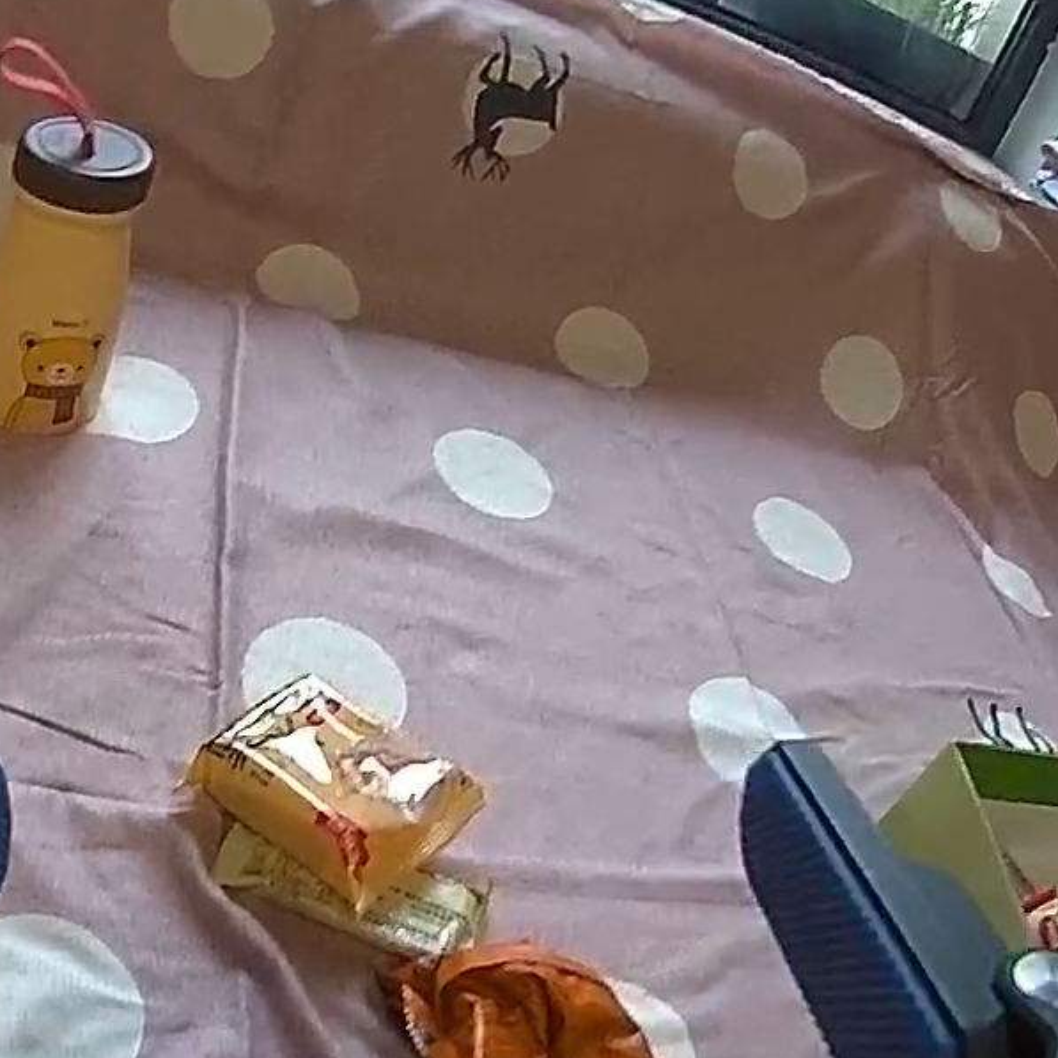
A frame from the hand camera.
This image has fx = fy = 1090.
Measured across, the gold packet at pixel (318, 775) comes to 82mm.
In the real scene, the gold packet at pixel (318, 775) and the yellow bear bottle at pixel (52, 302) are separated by 240mm, point to point.
